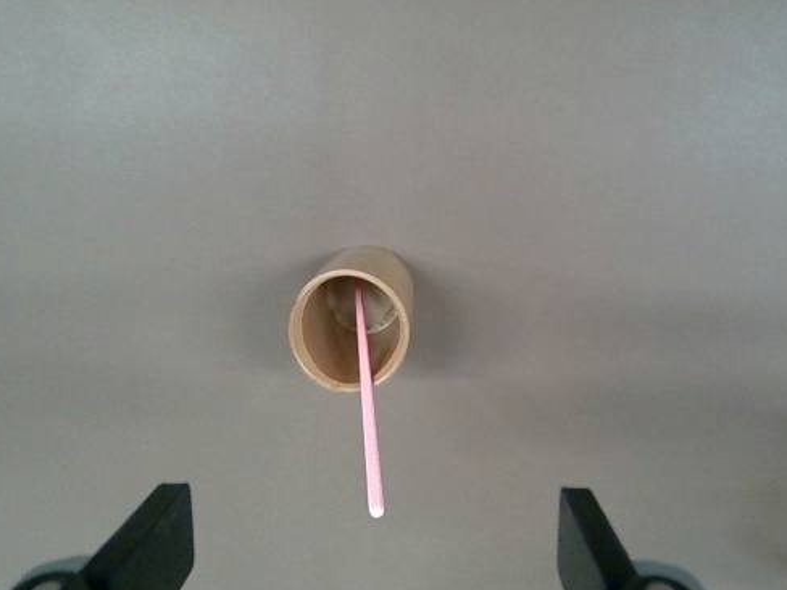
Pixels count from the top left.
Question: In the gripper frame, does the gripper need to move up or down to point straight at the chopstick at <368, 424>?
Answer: Down.

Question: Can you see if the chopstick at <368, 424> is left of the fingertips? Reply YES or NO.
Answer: YES.

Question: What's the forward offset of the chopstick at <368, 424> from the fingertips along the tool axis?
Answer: 0.202 m.

